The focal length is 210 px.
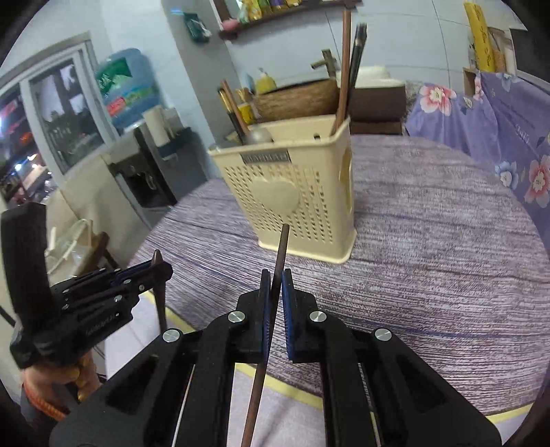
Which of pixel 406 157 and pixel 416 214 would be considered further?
pixel 406 157

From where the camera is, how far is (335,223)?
0.20 meters

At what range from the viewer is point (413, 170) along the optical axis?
0.33 meters

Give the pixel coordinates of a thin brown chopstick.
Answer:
(278,254)

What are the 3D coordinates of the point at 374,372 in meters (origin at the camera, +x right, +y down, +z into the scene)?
(0.033, 0.050, 0.051)

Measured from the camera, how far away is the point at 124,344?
0.730ft

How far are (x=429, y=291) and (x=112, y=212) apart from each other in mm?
1241

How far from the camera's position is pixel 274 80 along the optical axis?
977mm

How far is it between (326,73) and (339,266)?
104.7 cm

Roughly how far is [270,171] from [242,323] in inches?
5.70

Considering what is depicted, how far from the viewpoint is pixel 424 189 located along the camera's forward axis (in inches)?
11.04

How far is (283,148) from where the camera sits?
16.6cm

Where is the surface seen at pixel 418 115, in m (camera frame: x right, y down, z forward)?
(0.455, -0.338, 0.496)

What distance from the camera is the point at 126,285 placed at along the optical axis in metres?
0.13

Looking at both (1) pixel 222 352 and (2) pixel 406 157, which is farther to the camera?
(2) pixel 406 157

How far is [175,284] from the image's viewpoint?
29.4 centimetres

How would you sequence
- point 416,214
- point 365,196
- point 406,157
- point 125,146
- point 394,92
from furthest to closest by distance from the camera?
point 125,146 > point 394,92 > point 406,157 > point 365,196 > point 416,214

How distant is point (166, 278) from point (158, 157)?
825 mm
